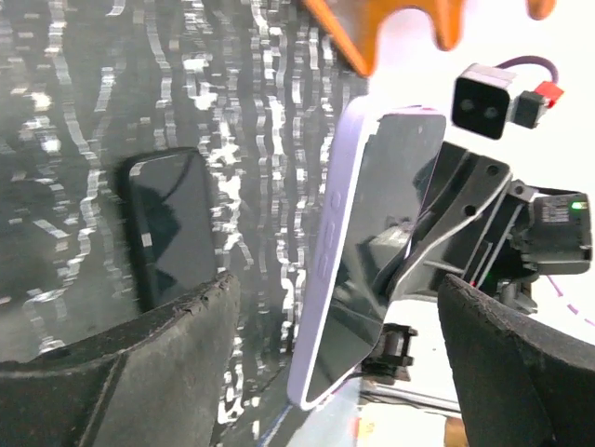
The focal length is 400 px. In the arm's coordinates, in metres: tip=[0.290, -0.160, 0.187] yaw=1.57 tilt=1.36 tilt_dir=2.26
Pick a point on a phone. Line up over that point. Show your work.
Phone: at (387, 142)
Spot straight below the gripper: (7, 244)
Error right in the image ≈ 0.017 m
Error up in the image ≈ 0.048 m
Image right, in the arm's axes = (cos(yaw), sin(yaw)) = (cos(1.57), sin(1.57)) = (0.001, 1.000)
Image up, in the arm's axes = (-sin(yaw), cos(yaw)) = (-1.000, 0.001)
Move = error right × image right + error up × image up = 0.017 × (0.001, 1.000) + 0.048 × (-1.000, 0.001) = (-0.048, 0.017) m
Goal = tip + move = (0.290, -0.160) + (-0.048, 0.017) = (0.242, -0.143) m
Distance to move = √((-0.048)² + 0.017²) = 0.051 m
Lined up before the move (within 0.02 m)? 0.051 ≥ 0.02, so no
